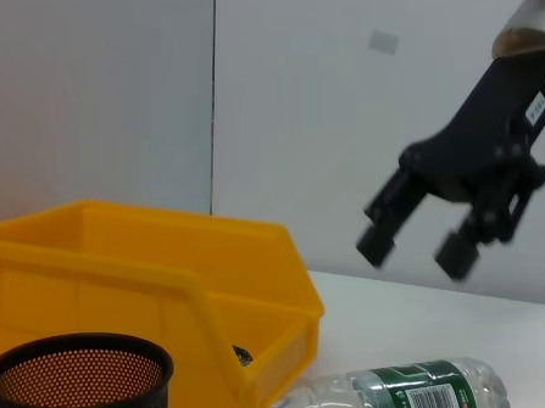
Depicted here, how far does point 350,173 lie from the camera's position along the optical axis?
836 millimetres

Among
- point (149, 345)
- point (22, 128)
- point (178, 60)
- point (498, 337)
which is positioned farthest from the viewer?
point (178, 60)

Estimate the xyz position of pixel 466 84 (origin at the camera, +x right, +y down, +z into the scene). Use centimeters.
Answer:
(20.3, -12.6, 78.1)

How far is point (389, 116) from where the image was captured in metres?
0.812

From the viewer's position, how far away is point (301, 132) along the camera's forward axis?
2.772 feet

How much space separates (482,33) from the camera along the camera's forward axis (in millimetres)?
768

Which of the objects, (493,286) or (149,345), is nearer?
(149,345)

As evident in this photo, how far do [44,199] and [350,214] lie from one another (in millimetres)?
365

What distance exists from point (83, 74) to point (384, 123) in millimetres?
338

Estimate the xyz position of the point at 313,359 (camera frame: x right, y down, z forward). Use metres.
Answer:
(0.033, 0.126, 0.601)

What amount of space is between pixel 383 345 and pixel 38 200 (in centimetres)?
31.1

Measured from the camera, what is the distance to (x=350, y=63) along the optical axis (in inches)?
32.06

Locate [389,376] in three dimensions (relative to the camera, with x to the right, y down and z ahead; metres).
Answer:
(0.070, 0.103, 0.445)

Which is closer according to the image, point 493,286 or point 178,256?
point 178,256

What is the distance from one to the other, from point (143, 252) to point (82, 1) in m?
0.218

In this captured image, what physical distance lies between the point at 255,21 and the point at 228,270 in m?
0.373

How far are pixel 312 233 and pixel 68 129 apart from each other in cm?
33.7

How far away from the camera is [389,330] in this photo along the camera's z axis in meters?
0.673

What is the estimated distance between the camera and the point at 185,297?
0.433 meters

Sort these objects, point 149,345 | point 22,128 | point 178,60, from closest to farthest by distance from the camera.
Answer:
1. point 149,345
2. point 22,128
3. point 178,60

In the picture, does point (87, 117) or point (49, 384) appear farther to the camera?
point (87, 117)

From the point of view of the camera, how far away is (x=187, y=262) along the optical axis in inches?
22.85

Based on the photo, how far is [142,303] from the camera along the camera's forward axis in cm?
44.7
